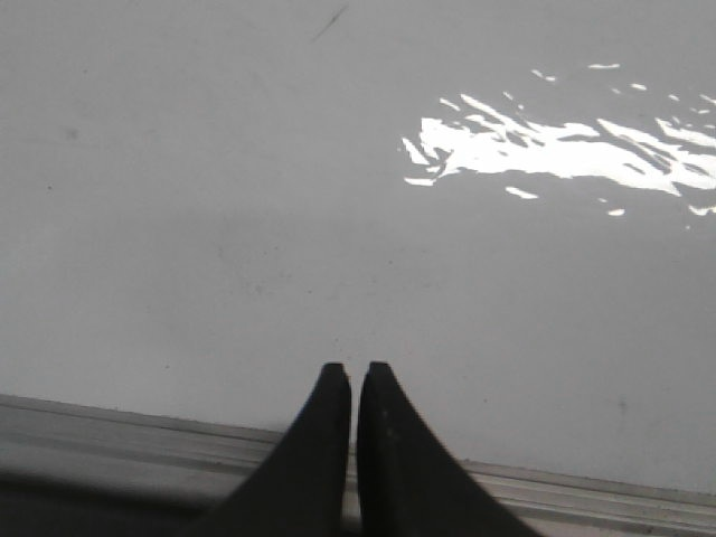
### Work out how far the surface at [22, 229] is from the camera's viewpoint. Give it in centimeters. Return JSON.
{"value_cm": 16.8}

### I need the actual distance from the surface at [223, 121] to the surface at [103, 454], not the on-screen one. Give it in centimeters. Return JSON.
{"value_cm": 10.2}

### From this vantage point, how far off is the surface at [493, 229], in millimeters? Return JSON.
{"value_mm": 165}

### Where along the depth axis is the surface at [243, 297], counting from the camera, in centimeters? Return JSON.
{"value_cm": 16.1}

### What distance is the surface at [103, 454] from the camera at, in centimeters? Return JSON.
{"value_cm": 15.1}

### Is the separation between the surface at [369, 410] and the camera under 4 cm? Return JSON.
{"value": false}

